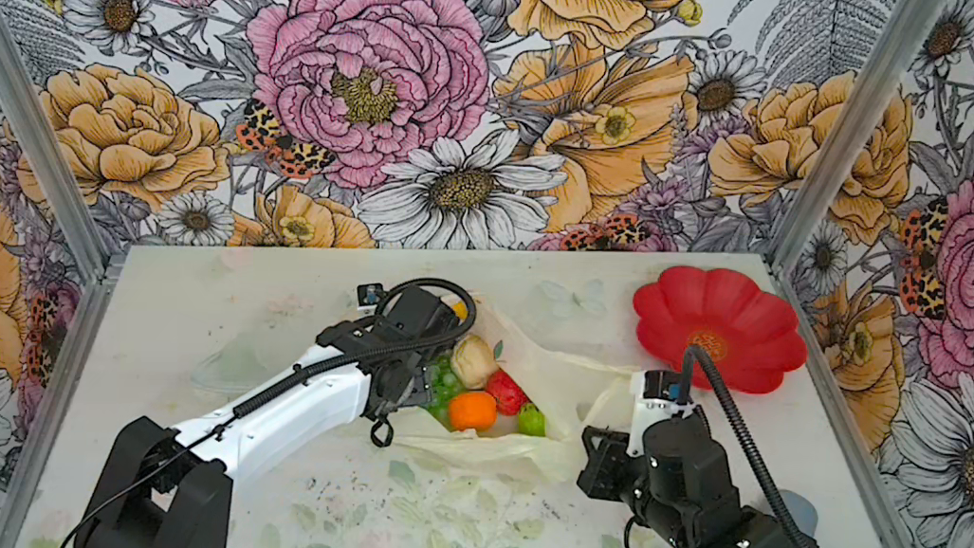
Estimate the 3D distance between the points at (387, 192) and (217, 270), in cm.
32.2
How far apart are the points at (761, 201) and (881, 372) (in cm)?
33.5
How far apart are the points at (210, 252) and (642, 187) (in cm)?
74.4
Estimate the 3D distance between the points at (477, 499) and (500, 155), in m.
0.525
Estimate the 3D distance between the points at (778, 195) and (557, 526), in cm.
68.4
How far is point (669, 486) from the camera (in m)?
0.637
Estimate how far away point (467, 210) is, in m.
1.210
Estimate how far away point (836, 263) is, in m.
1.138
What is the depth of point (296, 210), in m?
1.210
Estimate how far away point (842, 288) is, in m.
1.122
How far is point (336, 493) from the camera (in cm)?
95.9
